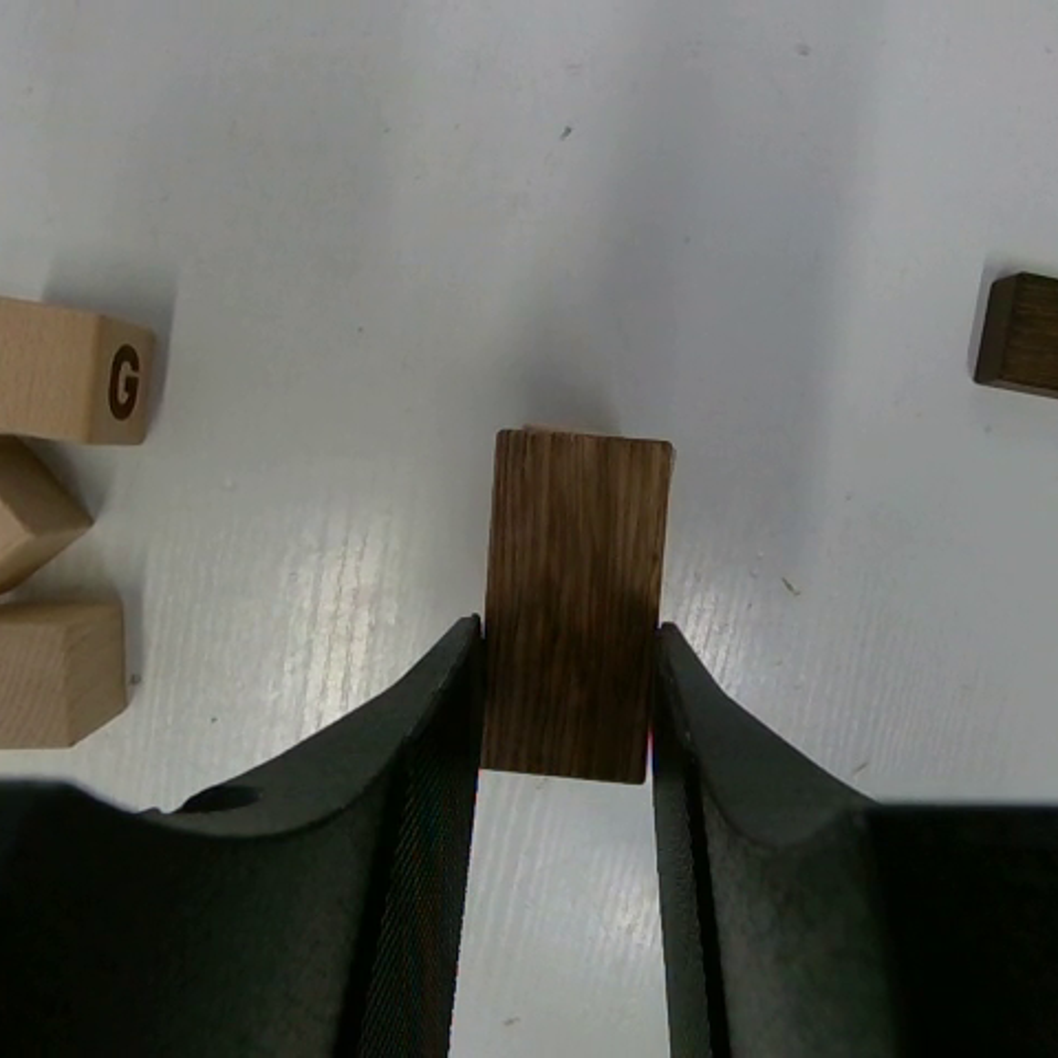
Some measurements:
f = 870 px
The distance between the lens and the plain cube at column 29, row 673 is 0.196 m.
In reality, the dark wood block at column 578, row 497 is 0.029 m wide.
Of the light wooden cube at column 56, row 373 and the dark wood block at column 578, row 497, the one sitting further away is the light wooden cube.
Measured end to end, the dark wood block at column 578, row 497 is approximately 0.059 m.
